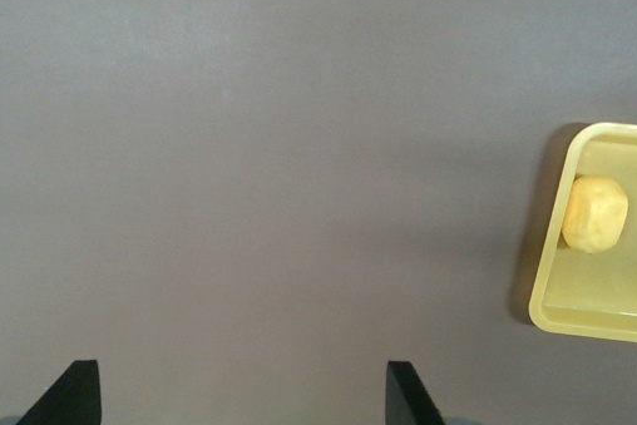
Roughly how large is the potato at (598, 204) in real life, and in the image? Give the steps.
Actual span ≈ 8.8 cm
Endpoints: (586, 252), (605, 177)
Apparent span = √((605 − 586)² + (252 − 177)²) = 77 px
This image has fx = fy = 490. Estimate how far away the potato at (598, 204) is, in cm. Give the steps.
Depth = focal length × actual span ÷ apparent span = 490 × 8.8 ÷ 77 = 56.0 cm
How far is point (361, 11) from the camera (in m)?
0.557
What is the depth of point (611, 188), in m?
0.542
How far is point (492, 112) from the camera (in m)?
0.569
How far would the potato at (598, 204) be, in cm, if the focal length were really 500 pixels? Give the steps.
Depth = focal length × actual span ÷ apparent span = 500 × 8.8 ÷ 77 = 57.1 cm
